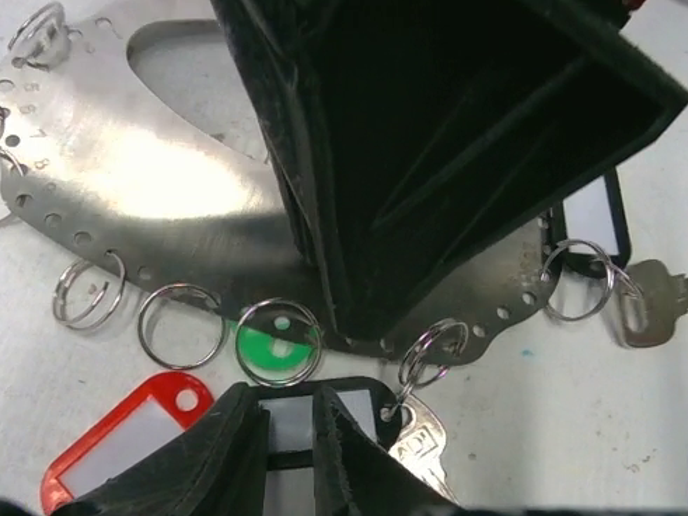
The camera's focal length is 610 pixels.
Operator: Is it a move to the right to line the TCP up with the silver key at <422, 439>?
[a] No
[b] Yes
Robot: [b] Yes
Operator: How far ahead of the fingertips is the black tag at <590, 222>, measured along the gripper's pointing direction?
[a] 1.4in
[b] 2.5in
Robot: [b] 2.5in
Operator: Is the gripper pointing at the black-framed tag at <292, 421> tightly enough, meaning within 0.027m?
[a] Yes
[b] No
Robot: [a] Yes
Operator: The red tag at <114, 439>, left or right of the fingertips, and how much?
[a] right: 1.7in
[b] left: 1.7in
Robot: [b] left: 1.7in
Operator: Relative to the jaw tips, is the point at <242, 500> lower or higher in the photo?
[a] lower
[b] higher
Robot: [a] lower
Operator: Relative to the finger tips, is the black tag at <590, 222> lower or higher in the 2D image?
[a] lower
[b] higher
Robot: [b] higher
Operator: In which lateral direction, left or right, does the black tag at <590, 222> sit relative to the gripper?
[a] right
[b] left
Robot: [a] right
